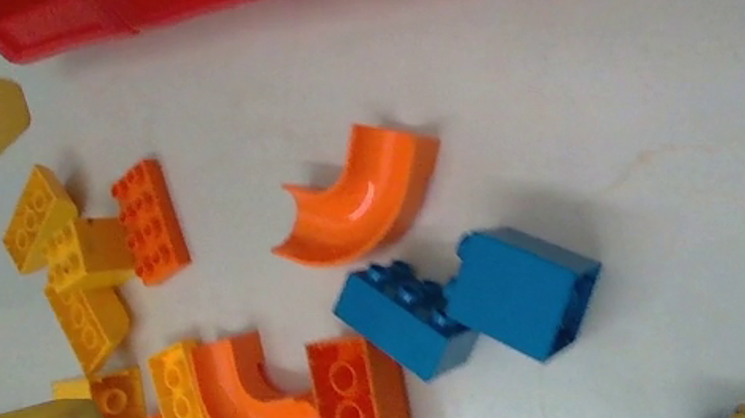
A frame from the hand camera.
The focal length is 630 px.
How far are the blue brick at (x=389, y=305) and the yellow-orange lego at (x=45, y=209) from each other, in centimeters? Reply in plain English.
Straight-line distance, the blue brick at (x=389, y=305) to the yellow-orange lego at (x=45, y=209): 25.6 centimeters.
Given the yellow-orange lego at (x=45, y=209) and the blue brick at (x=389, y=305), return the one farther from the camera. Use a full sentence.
Of the yellow-orange lego at (x=45, y=209) and the blue brick at (x=389, y=305), the one sitting further away is the yellow-orange lego.
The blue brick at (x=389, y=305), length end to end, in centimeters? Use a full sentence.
The estimate for the length of the blue brick at (x=389, y=305) is 5.4 centimeters.
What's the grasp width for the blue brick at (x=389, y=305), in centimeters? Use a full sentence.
The physical width of the blue brick at (x=389, y=305) comes out to 3.4 centimeters.
